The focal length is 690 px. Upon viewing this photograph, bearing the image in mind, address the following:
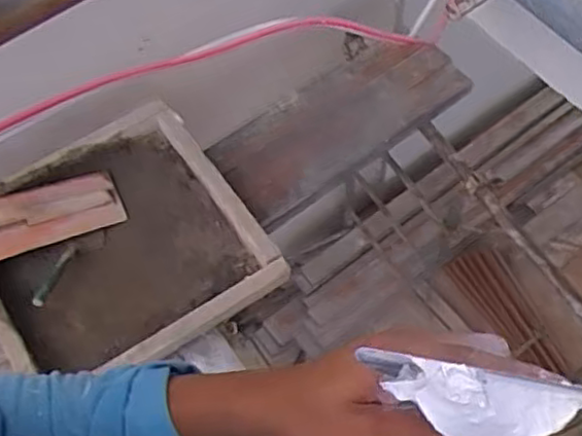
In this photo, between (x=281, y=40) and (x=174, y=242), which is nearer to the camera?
(x=174, y=242)

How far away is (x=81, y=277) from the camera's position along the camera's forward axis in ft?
5.37

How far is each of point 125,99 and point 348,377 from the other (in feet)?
5.14

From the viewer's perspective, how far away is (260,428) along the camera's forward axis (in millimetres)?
377

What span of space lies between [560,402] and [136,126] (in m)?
1.64

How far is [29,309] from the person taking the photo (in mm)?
1608

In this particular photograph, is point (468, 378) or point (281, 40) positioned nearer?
point (468, 378)

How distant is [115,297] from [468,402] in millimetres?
1453

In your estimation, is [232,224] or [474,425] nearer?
[474,425]

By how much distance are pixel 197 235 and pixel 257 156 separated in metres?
0.31

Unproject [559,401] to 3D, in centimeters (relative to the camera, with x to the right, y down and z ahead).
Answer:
(10.6, 7.2, 27.1)

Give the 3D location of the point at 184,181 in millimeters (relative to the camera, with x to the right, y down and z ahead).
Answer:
(-269, -93, 1759)

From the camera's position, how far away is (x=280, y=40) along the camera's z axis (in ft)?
6.41

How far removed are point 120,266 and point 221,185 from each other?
0.32 metres

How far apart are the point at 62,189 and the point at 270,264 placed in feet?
1.86

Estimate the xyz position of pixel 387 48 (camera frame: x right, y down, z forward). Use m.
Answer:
(0.276, -0.484, 1.971)

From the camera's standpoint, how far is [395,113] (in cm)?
199.1

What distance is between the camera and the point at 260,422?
374 mm

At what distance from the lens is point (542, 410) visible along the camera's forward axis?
27.1 cm

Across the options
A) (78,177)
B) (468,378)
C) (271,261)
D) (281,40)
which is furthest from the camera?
(281,40)

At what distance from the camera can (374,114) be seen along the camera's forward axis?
199.9 cm

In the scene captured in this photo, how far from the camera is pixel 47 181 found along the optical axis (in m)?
1.74

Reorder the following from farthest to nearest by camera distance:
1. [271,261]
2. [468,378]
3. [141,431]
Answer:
1. [271,261]
2. [141,431]
3. [468,378]
